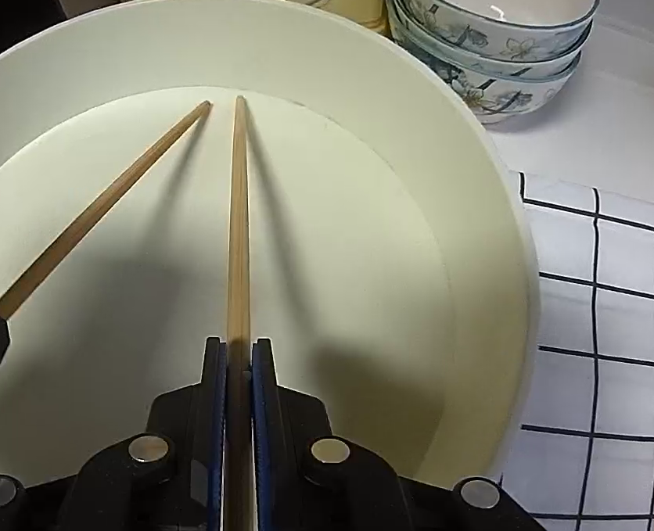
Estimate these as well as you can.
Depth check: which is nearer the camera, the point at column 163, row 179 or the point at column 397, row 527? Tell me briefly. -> Going with the point at column 397, row 527.
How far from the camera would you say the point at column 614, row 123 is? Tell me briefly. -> Its depth is about 29.0 cm.
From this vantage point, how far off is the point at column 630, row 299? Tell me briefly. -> The depth is 22.5 cm.
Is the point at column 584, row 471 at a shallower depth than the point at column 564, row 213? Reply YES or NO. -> YES
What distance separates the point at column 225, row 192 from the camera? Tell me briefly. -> Roughly 21.8 cm from the viewpoint.
